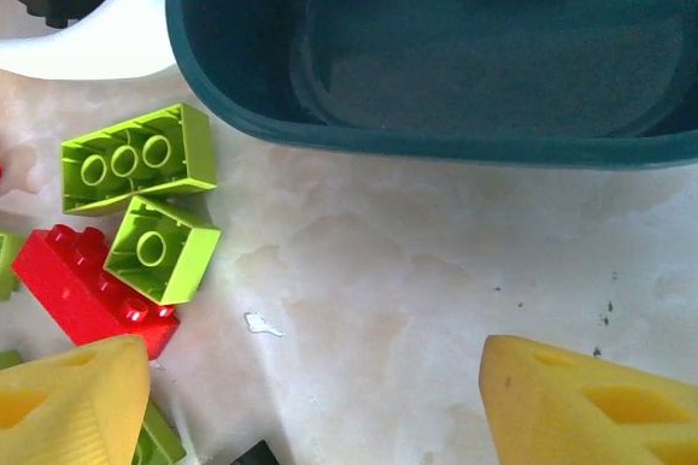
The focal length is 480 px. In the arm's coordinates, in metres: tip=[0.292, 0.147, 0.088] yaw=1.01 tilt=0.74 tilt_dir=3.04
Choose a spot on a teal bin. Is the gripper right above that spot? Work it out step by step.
Teal bin: pixel (409, 68)
Going straight down, the gripper lands at: (397, 324)
Offset right in the image: about 0.009 m
Offset up in the image: about 0.091 m
Image right, in the arm's axes = (cos(yaw), sin(yaw)) = (cos(1.01), sin(1.01)) = (0.532, 0.847)
Image up, in the arm's axes = (-sin(yaw), cos(yaw)) = (-0.847, 0.532)
Move = offset right * image right + offset up * image up = 0.009 * (0.532, 0.847) + 0.091 * (-0.847, 0.532) = (-0.072, 0.056) m
Goal = tip + move = (0.292, 0.147) + (-0.072, 0.056) = (0.220, 0.203) m
Distance to move = sqrt((-0.072)^2 + 0.056^2) = 0.091 m
Lined up (within 0.02 m)? 0.091 >= 0.02, so no
